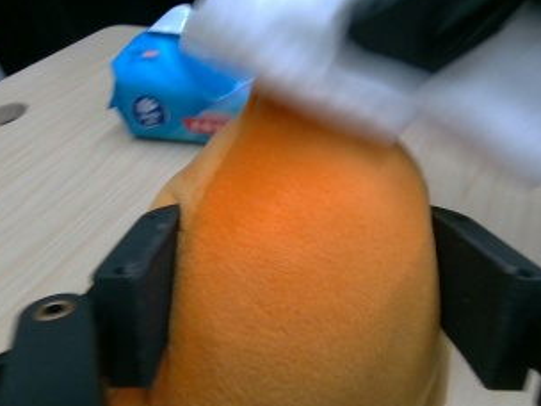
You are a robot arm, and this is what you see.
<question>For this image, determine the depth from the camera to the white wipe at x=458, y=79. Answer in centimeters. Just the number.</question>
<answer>9.1</answer>
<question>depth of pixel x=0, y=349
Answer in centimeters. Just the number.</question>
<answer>20.9</answer>
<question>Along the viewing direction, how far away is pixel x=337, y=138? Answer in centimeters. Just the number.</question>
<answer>8.2</answer>
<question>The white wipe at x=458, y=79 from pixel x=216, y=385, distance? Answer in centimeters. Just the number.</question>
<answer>8.5</answer>
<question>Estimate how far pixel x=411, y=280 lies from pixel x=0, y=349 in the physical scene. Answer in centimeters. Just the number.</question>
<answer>22.9</answer>
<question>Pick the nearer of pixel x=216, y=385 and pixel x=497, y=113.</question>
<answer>pixel x=216, y=385</answer>
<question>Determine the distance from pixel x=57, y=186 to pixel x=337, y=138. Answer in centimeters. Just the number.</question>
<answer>29.4</answer>
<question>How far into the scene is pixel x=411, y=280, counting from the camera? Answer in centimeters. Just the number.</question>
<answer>7.8</answer>
